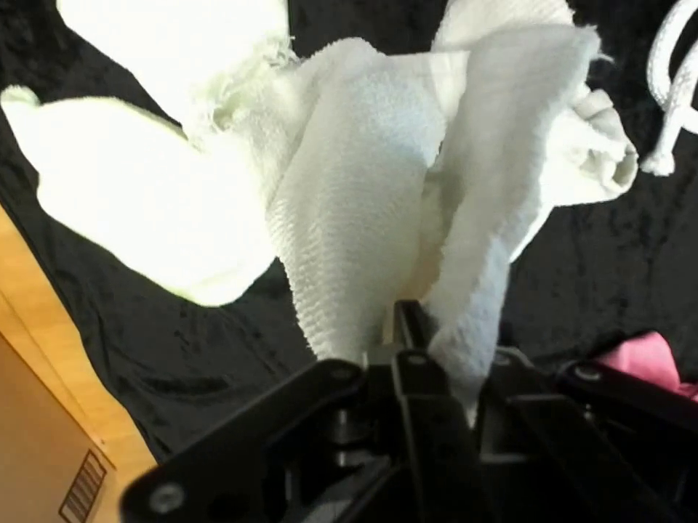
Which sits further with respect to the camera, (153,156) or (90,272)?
(90,272)

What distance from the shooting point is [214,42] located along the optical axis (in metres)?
0.342

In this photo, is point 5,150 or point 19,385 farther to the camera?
point 19,385

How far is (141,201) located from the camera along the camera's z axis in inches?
15.78

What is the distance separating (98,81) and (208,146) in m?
0.114

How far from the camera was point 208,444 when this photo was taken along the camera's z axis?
9.6 centimetres

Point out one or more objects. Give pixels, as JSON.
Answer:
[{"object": "long white nubbly fabric towel", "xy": [359, 196]}]

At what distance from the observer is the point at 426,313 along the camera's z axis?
0.509 feet

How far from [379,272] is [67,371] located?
1.542 ft

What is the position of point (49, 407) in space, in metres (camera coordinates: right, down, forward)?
(-0.300, 0.147, 0.527)

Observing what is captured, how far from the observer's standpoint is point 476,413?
125mm

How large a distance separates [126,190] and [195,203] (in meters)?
0.054

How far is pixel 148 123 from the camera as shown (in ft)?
1.228

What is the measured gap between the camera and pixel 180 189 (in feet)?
1.285

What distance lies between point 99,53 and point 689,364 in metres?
0.577

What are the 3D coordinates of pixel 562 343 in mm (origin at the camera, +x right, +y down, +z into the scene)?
(199, 77, 505)

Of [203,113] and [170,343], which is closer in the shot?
[203,113]

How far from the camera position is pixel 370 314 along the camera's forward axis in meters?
0.166
